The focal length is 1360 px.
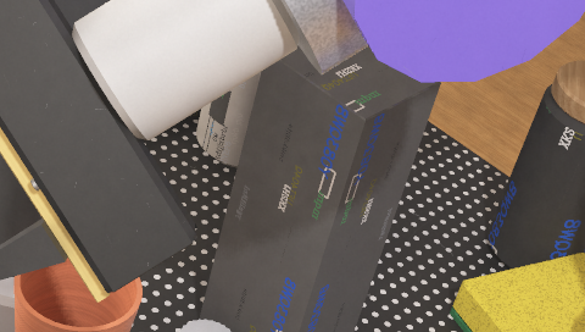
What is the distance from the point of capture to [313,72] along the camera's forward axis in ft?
2.39

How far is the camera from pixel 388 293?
0.92 m

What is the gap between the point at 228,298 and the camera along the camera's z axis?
32.69 inches

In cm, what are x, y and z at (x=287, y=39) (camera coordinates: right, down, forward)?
(-0.2, -4.6, 49.1)

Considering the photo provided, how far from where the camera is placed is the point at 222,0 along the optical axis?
479mm

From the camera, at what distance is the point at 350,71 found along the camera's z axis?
0.74 m

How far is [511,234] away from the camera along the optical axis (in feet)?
3.14

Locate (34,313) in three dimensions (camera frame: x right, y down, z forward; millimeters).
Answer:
(-134, 76, 704)

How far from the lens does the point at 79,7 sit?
0.70 metres

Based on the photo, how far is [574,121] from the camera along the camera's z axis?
89.2 cm

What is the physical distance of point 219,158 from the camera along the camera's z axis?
3.235 ft
